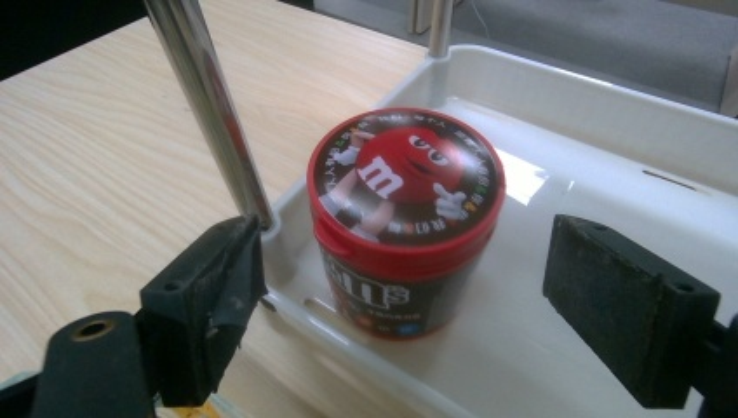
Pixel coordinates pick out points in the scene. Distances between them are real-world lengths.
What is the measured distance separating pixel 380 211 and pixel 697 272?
19.7 cm

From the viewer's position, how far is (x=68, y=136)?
308mm

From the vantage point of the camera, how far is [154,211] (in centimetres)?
26.0

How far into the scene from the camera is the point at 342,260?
12.7 centimetres

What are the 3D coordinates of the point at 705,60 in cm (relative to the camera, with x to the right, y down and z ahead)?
(128.9, -56.6, 143.7)

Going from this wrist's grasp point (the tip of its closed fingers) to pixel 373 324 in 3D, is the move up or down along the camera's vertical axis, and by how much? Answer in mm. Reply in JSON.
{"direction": "down", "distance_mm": 42}

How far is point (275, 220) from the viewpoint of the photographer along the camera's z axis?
160 mm

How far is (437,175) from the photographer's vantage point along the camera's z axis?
0.422ft

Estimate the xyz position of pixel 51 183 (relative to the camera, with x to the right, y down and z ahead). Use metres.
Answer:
(-0.234, -0.018, 0.277)

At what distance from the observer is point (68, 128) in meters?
0.32

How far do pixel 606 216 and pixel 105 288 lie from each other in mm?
303

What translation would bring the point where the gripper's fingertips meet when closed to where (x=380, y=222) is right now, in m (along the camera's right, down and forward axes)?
(-0.005, -0.002, 0.007)

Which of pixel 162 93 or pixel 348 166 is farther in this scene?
pixel 162 93

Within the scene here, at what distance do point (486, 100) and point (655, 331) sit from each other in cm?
22.5

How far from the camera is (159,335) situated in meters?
0.06

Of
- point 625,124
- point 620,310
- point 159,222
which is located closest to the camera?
point 620,310

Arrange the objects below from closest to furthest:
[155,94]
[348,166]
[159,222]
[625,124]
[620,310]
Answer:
[620,310], [348,166], [625,124], [159,222], [155,94]

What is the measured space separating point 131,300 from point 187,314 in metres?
0.20

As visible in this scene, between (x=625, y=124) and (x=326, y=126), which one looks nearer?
(x=625, y=124)

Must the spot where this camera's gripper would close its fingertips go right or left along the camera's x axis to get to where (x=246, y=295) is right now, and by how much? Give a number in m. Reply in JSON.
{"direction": "left", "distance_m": 0.036}

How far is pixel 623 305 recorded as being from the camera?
73 mm

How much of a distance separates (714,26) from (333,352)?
218.0 cm

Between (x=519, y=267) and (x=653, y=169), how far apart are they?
0.11 metres

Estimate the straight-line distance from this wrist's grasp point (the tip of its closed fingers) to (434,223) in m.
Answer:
0.01

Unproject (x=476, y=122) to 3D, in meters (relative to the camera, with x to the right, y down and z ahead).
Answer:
(0.075, -0.060, 0.264)

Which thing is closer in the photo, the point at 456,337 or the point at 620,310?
the point at 620,310

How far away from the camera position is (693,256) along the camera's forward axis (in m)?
0.21
